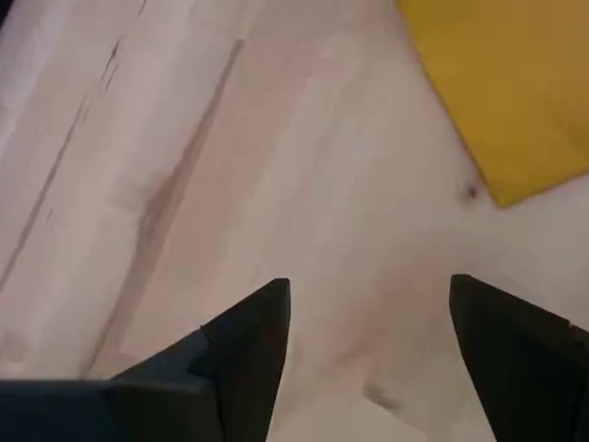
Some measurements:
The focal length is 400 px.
Is the gripper currently to the right of the yellow cloth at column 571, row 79, so that it must move left?
no
Along the tool's pointing axis, how far past the tip is the yellow cloth?
roughly 7.2cm
